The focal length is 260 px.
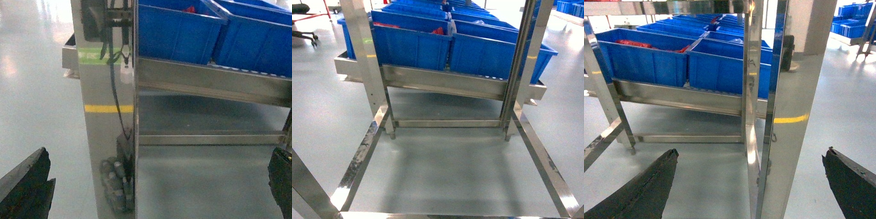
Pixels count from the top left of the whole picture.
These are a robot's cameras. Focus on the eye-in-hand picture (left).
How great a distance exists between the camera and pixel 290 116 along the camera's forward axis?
895 millimetres

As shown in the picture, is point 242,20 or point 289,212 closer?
point 289,212

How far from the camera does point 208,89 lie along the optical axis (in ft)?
2.86

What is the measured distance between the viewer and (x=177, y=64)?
2.678 ft

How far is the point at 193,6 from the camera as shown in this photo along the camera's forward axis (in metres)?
1.06

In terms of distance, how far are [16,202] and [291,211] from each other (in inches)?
3.53

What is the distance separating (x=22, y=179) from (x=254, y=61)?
0.93 metres

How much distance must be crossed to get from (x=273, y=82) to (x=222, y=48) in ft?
0.68

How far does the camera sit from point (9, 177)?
78 millimetres

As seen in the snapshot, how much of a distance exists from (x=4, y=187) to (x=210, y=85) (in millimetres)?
834

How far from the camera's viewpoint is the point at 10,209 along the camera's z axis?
7.2 centimetres

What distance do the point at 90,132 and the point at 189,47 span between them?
2.291 feet

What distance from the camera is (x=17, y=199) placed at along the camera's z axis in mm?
76

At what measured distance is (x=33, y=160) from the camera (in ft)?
0.28

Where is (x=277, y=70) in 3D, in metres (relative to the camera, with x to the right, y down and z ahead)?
(0.462, -0.138, 0.914)

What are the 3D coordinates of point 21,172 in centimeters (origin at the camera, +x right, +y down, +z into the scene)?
(-3.9, 2.0, 8.0)

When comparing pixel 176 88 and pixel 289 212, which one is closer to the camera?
pixel 289 212

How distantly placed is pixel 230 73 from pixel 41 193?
0.82 meters

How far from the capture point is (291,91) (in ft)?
2.90

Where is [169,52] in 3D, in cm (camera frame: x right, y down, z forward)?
(7.5, -18.9, 84.4)
